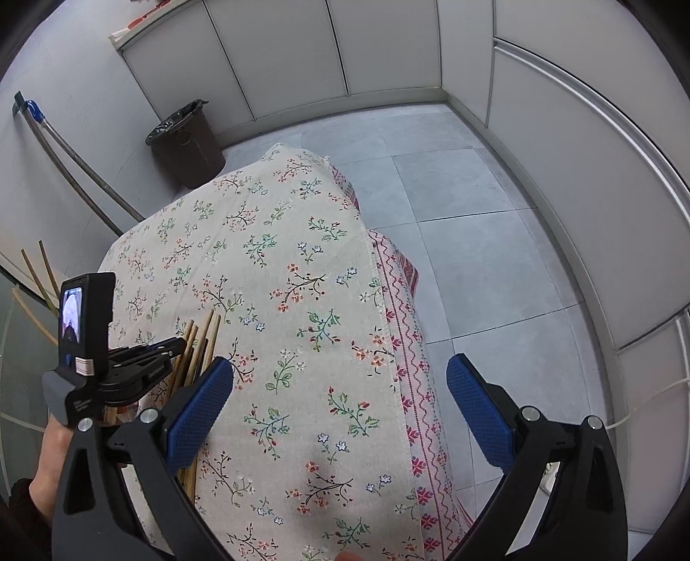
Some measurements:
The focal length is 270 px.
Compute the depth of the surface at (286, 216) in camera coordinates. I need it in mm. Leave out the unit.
328
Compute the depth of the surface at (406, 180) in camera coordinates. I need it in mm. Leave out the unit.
708
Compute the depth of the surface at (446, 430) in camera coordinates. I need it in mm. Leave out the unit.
408
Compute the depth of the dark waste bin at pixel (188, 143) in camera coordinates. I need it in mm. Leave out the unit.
744
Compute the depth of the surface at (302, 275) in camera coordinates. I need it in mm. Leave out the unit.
281
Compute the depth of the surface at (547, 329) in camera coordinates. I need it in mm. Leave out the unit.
436
